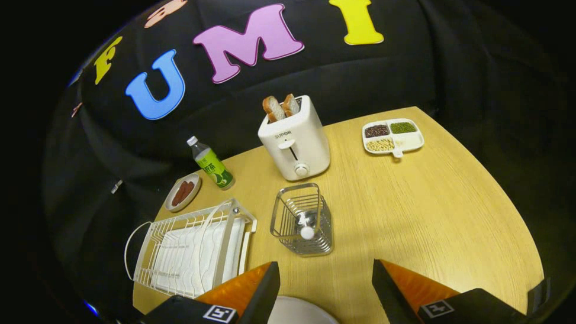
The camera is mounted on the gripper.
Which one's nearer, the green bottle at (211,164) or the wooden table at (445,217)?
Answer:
the wooden table
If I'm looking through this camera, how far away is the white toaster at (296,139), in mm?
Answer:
roughly 407 mm
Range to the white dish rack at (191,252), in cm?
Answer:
roughly 43.3 cm
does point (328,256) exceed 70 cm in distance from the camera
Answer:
no
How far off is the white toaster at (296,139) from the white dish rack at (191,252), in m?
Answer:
roughly 0.437 m
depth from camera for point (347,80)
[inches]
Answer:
roughly 26.6 in
